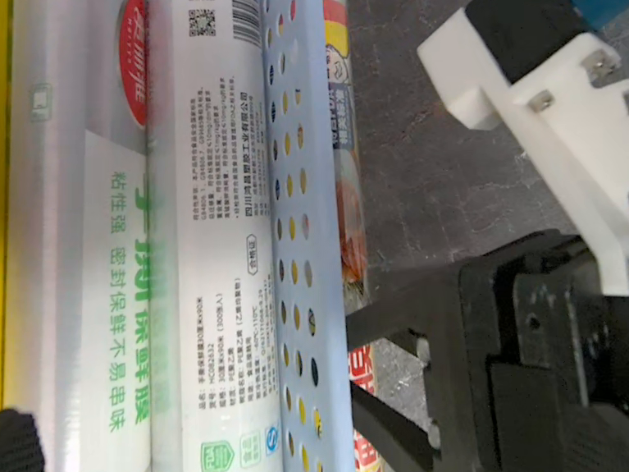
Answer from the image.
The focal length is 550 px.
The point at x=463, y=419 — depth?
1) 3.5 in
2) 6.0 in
2
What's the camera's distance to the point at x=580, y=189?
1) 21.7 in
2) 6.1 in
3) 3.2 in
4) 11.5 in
2
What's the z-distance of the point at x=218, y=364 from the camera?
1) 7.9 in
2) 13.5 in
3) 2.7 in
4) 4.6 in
1
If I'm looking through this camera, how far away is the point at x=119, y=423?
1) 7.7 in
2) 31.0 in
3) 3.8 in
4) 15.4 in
1
